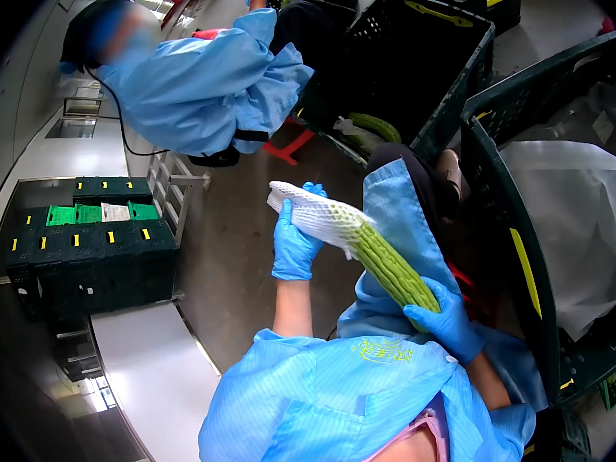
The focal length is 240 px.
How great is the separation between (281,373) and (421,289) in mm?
227

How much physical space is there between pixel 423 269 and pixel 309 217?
8.21 inches

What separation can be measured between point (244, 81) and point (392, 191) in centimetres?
47.4

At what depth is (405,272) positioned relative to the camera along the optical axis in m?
0.322

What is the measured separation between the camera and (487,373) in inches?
9.58

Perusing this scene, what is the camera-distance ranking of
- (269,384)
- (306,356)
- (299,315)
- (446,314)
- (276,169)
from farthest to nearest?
(276,169)
(299,315)
(446,314)
(306,356)
(269,384)

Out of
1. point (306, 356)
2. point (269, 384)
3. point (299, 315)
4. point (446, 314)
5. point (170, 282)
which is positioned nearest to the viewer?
point (269, 384)

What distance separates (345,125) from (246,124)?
0.380 metres

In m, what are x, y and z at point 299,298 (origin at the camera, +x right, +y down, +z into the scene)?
(-0.015, 0.116, 0.402)

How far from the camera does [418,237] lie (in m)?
0.343

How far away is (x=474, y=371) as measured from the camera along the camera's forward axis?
251mm

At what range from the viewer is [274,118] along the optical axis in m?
0.664

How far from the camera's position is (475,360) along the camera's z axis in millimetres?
256

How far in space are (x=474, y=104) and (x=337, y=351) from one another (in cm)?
30.4

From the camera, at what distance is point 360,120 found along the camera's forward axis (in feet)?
2.575

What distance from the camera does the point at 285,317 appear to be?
1.293 ft

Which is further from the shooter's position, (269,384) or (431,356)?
(431,356)

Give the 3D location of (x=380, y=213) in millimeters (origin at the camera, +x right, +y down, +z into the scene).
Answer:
(116, -29, 370)

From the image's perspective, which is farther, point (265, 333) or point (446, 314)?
point (265, 333)

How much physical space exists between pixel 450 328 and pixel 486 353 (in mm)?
106

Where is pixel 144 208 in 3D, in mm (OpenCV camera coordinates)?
(-1583, -221, 1893)

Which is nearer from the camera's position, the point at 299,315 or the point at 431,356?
the point at 431,356

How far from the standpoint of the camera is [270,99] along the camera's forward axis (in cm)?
60.7
